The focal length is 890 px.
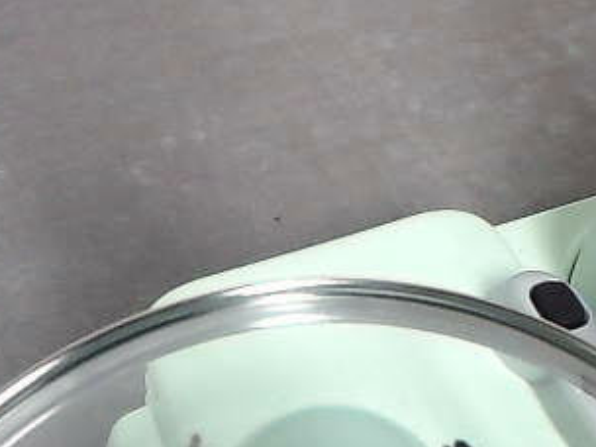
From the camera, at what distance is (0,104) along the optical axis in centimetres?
55.7

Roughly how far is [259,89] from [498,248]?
24.1 centimetres

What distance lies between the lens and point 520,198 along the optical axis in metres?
0.52

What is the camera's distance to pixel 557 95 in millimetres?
577

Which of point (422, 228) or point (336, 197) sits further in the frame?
point (336, 197)

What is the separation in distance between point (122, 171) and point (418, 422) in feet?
0.96

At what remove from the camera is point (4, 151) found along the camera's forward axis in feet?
1.74

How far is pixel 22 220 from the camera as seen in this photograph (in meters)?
0.50

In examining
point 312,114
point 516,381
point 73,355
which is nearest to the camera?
point 73,355

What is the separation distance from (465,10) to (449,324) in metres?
0.49

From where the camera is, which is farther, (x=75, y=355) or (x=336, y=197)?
(x=336, y=197)

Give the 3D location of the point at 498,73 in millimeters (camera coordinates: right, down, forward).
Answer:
(133, -99, 589)

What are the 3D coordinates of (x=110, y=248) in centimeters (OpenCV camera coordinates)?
(-10.2, 1.4, 48.8)

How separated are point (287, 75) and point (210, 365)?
33.9cm

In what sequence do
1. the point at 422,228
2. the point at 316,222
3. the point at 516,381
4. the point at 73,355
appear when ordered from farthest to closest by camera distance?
the point at 316,222 → the point at 422,228 → the point at 516,381 → the point at 73,355

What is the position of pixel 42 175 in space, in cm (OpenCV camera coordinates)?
(-14.7, -2.7, 52.1)

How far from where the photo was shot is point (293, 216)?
50.5 centimetres

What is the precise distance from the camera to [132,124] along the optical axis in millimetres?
549

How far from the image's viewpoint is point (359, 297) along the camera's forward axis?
18.7 cm

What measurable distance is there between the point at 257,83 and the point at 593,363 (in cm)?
43.0

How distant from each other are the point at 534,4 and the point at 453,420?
43.0 cm

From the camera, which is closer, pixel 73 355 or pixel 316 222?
pixel 73 355

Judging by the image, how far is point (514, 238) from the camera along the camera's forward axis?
42.6cm
